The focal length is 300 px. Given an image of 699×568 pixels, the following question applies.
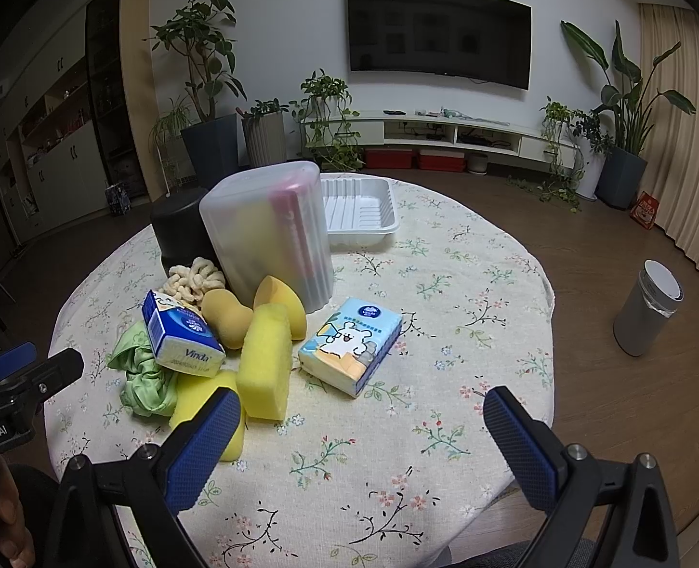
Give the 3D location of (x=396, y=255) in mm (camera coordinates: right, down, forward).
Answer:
(56, -35, 351)

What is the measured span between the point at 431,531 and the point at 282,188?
0.856ft

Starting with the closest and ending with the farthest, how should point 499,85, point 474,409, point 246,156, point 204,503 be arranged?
point 204,503
point 474,409
point 499,85
point 246,156

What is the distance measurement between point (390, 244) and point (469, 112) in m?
2.097

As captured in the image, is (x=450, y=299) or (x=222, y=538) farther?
(x=450, y=299)

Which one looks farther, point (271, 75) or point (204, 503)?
point (271, 75)

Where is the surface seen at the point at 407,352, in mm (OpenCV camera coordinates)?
(48, 57, 239)

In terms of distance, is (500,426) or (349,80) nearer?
(500,426)

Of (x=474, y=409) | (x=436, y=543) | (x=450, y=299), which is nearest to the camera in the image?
(x=436, y=543)

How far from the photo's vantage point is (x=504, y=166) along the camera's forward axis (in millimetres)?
1985

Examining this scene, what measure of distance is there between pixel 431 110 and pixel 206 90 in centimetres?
160.3

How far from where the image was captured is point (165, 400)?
0.568ft

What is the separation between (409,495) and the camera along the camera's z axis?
14.8 cm

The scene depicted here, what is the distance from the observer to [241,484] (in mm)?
156

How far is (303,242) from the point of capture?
24.3cm

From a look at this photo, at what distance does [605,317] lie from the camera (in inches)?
33.53

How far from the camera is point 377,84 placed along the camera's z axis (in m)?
1.778

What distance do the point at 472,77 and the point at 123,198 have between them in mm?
2956

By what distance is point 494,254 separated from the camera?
1.139ft

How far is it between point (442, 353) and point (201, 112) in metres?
2.270

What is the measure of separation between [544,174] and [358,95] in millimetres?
1633

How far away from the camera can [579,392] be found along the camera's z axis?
0.650m

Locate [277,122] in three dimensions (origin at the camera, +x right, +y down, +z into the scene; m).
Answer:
(-0.483, -1.074, 1.712)
